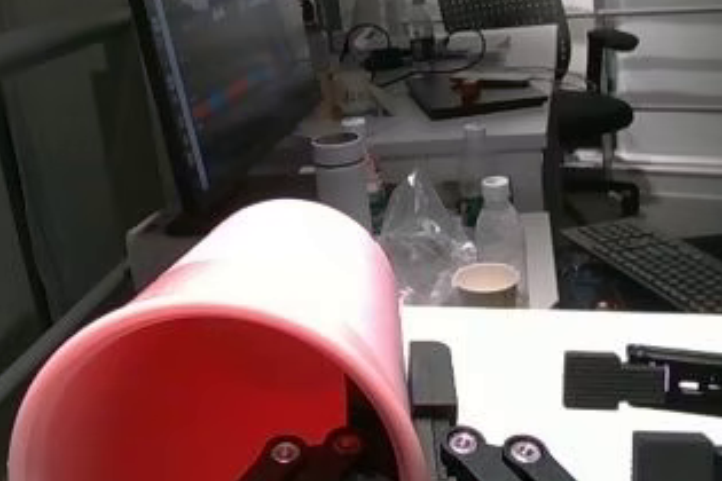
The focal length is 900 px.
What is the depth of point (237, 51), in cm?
117.5
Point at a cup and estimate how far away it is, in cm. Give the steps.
Position in the image: (487, 282)
Edges: (454, 286), (519, 286)
Size in pixels = 519 - 454 = 65 px
Actual size ~ 6.9 cm
Distance = focal length * actual size / size in pixels = 900 * 6.9 / 65 = 95.5 cm
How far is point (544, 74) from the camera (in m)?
1.861
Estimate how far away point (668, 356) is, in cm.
30.3
